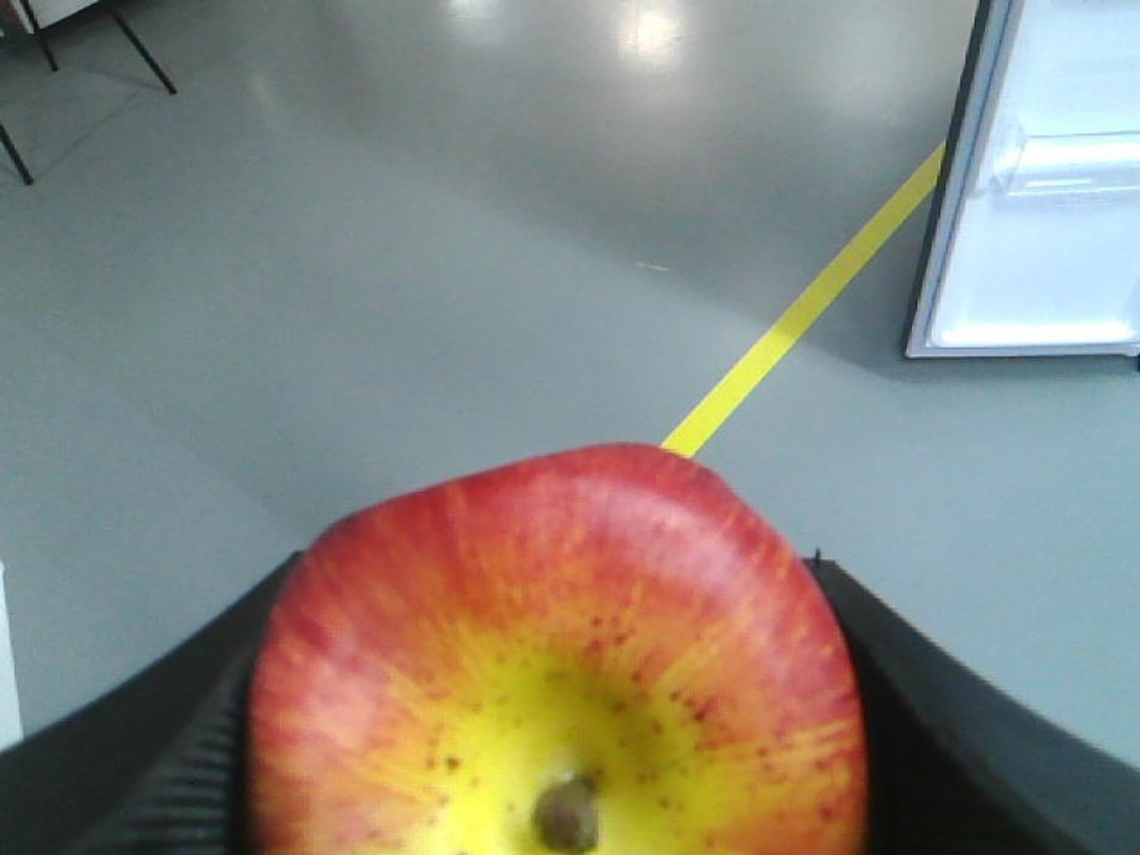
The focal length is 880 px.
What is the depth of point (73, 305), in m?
1.874
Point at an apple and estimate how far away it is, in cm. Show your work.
Position in the image: (563, 651)
Edge pixels: (260, 649), (845, 649)
Size in the image = 845 - 260 = 585 px
True size ≈ 5.9 cm
Depth = focal length · true size / size in the image = 880 · 5.9 / 585 = 8.9 cm
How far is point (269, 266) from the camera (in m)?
1.896
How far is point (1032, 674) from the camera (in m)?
1.125
